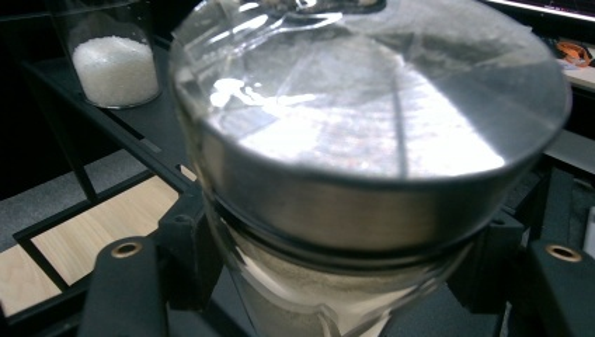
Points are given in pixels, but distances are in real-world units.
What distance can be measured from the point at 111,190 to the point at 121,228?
0.432 ft

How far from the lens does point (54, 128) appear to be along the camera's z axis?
281 mm

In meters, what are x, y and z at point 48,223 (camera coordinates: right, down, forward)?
(-0.278, 0.061, 0.338)

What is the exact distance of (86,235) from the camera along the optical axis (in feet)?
1.553

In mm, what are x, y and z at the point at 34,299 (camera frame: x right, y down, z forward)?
(-342, 171, 396)

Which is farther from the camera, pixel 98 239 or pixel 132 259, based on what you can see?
pixel 98 239

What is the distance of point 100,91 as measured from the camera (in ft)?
0.666

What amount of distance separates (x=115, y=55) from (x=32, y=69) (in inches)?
3.88

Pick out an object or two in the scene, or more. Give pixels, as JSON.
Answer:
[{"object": "glass jar", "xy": [364, 153]}]

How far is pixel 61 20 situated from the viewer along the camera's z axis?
178mm

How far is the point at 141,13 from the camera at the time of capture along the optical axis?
0.196 meters

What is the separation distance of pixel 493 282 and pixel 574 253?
1.7 centimetres

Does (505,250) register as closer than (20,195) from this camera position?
Yes

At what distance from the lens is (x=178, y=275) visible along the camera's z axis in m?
0.074

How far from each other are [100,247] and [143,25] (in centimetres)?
39.0

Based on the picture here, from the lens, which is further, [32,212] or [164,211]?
[32,212]

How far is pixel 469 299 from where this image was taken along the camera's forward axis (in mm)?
76

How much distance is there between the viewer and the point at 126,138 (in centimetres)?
18.9
